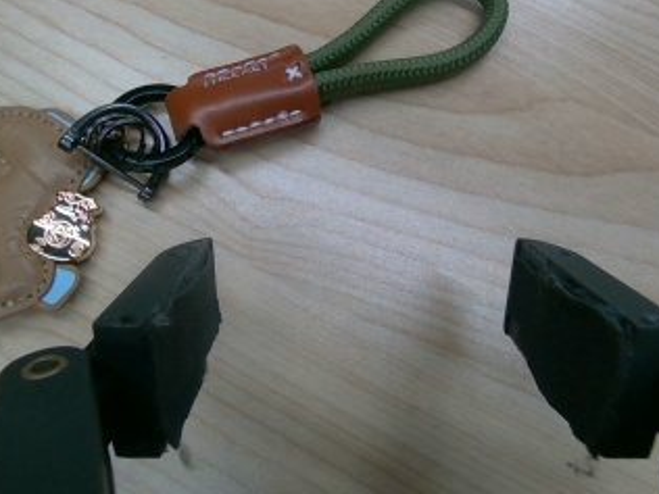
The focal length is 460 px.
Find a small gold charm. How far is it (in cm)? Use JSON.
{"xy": [61, 230], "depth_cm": 11.6}
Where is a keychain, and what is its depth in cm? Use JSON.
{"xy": [21, 213], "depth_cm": 11.5}
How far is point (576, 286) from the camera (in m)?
0.077
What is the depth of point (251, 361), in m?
0.117
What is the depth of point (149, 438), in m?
0.068
